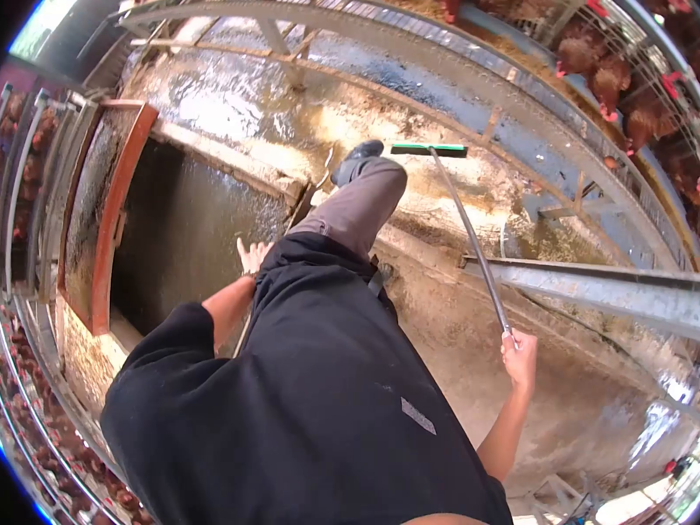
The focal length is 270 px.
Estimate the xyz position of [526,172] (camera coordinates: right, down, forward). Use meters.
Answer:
(0.741, -0.381, 0.912)

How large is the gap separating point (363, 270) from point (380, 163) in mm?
321

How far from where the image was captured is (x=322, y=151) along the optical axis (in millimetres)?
1381

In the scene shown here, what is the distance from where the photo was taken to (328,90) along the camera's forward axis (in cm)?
135.5

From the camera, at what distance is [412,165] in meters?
1.351

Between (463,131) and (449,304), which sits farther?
(449,304)

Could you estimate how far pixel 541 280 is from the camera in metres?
0.514

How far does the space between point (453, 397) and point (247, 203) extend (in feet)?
5.472

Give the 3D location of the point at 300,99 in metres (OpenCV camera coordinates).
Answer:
(-0.311, -0.974, 1.383)

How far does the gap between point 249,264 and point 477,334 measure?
4.168 ft

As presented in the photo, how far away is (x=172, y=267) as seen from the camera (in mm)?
1613

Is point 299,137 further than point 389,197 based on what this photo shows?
Yes

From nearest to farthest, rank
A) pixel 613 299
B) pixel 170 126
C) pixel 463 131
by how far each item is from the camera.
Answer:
pixel 613 299 → pixel 463 131 → pixel 170 126

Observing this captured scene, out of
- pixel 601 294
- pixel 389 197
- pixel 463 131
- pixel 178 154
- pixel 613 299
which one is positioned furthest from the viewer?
pixel 178 154

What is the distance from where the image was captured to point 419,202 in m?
1.356

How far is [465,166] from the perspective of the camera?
1330mm

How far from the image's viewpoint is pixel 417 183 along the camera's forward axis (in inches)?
53.54

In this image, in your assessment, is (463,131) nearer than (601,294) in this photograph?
No

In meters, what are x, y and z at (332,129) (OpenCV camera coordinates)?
(-0.109, -0.750, 1.385)

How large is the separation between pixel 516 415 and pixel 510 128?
1.515 m

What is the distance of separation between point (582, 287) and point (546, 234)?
118.0cm

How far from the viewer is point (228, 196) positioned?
144.9 centimetres

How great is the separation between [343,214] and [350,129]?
107.7 cm
